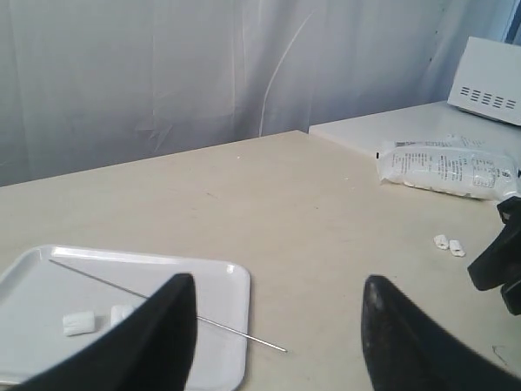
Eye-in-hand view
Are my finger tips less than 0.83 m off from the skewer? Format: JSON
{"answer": true}
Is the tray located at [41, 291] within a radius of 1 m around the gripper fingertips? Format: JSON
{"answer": true}
